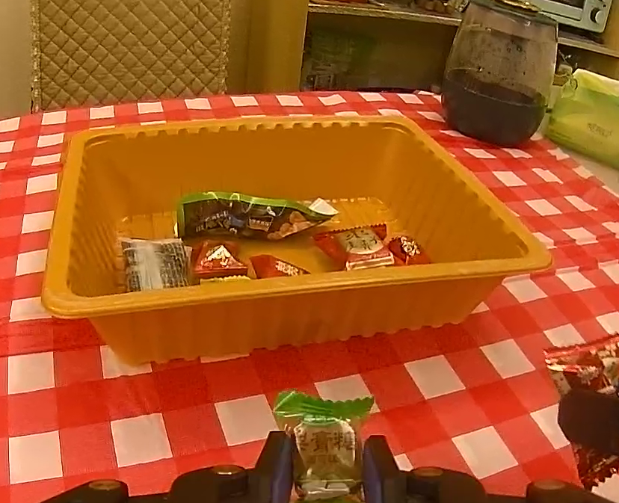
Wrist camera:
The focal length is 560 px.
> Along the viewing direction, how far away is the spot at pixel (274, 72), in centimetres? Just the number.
122.2
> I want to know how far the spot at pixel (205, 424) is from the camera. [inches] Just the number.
10.7
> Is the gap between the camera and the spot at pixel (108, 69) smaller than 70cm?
No.
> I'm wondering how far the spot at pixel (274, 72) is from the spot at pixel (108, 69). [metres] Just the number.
0.372
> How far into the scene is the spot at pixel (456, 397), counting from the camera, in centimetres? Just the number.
30.4
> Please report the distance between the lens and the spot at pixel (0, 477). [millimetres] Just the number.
227
